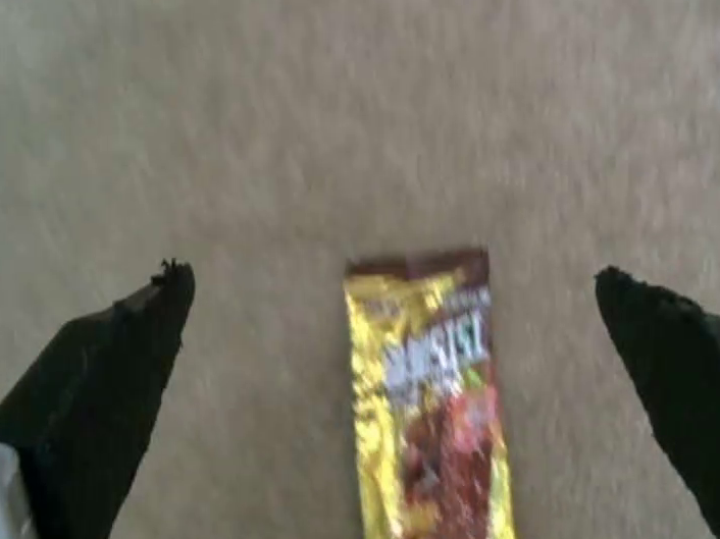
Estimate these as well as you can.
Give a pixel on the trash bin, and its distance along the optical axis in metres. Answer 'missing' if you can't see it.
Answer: missing
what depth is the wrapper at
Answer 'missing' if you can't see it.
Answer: approximately 0.231 m
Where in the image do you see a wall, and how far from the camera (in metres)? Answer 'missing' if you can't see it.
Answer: missing
